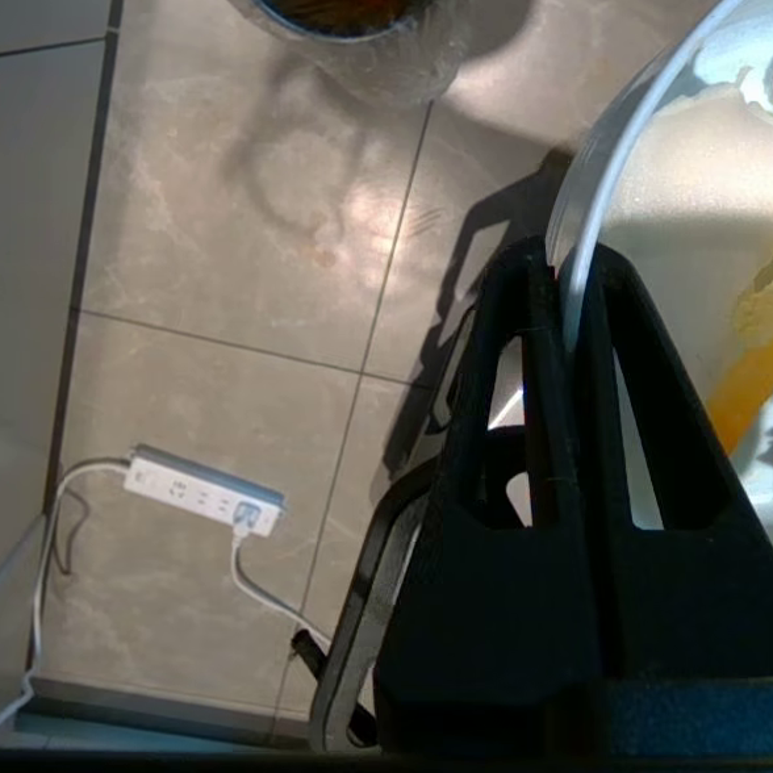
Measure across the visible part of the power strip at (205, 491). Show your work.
Real span ≈ 21.2 cm
Opposite edges: (130, 465), (277, 516)
Apparent span = √((277 − 130)² + (516 − 465)²) = 156 px
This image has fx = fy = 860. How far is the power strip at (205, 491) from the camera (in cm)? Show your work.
Distance = focal length × real span / apparent span = 860 × 21.2 / 156 = 116.9 cm
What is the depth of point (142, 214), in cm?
108.4
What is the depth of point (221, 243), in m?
1.107
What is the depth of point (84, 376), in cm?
115.7
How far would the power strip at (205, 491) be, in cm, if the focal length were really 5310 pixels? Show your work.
Distance = focal length × real span / apparent span = 5310 × 21.2 / 156 = 721.6 cm
